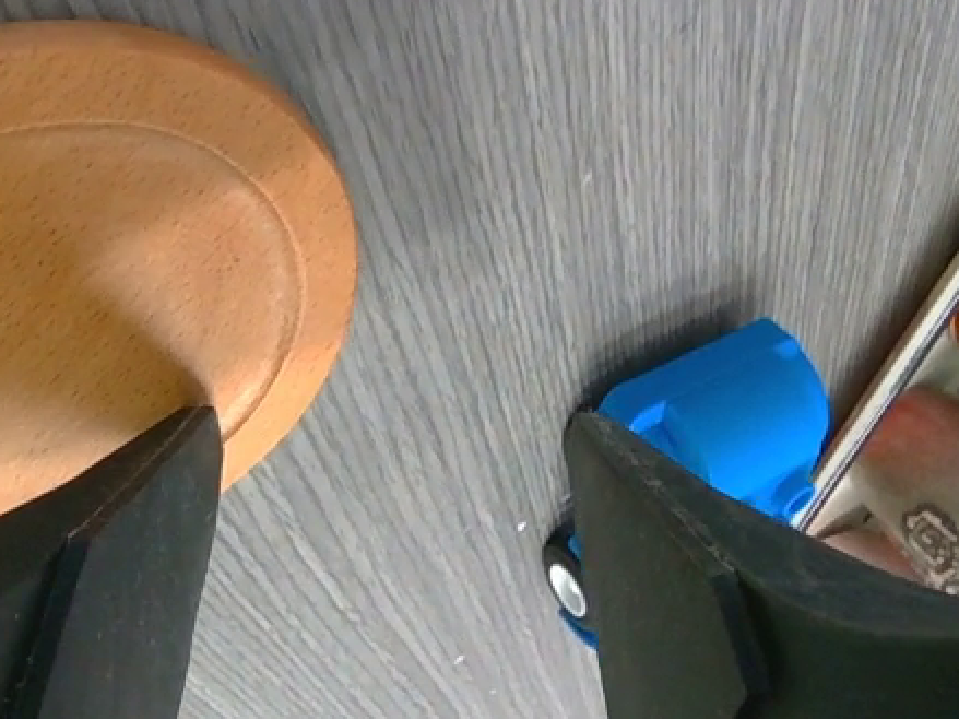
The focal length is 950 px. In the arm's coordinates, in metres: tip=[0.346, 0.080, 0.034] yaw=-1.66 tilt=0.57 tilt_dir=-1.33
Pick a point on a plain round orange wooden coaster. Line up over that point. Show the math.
Plain round orange wooden coaster: pixel (9, 252)
Spot straight below the gripper: (343, 374)
Offset right in the image ≈ -0.045 m
Offset up in the image ≈ 0.041 m
Image right, in the arm's axes = (cos(yaw), sin(yaw)) = (cos(-1.66), sin(-1.66)) = (-0.089, -0.996)
Image up, in the arm's axes = (-sin(yaw), cos(yaw)) = (0.996, -0.089)
Move = offset right × image right + offset up × image up = -0.045 × (-0.089, -0.996) + 0.041 × (0.996, -0.089) = (0.045, 0.041) m
Goal = tip + move = (0.346, 0.080) + (0.045, 0.041) = (0.391, 0.121) m
Length of the move = √(0.045² + 0.041²) = 0.061 m
Lined up before moving (within 0.02 m)? 0.061 ≥ 0.02, so no
